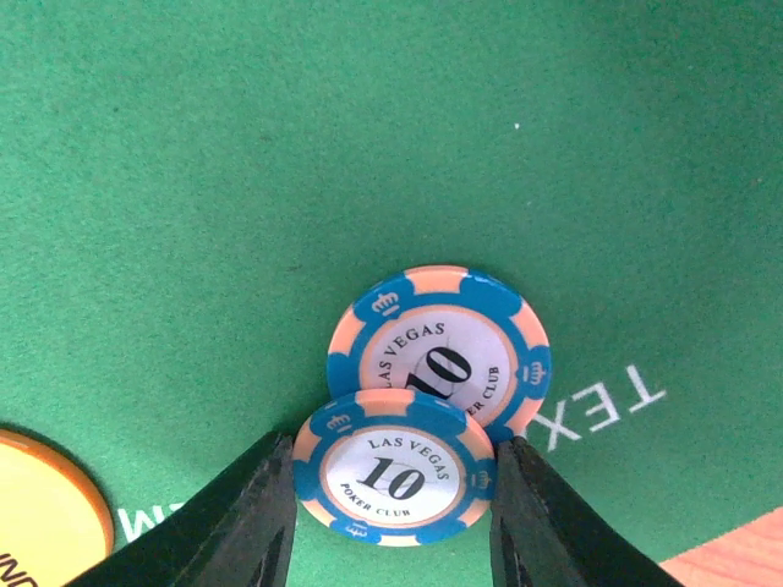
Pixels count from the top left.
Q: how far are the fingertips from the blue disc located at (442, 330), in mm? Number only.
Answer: 30
